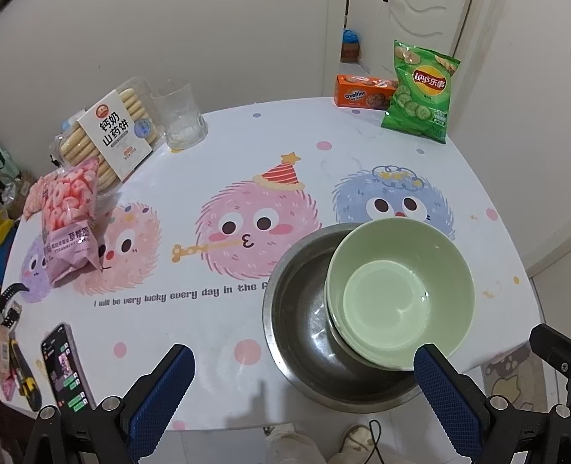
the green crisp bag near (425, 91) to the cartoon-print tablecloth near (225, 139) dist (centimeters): 36.6
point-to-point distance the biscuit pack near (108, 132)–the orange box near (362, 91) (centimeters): 45.9
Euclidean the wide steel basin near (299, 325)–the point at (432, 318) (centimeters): 13.5
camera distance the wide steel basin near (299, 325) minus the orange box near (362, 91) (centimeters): -18.8
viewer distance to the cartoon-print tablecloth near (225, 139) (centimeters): 44.5
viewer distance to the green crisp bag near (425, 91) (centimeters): 38.8
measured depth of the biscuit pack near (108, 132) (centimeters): 35.5
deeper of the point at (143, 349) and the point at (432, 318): point at (143, 349)
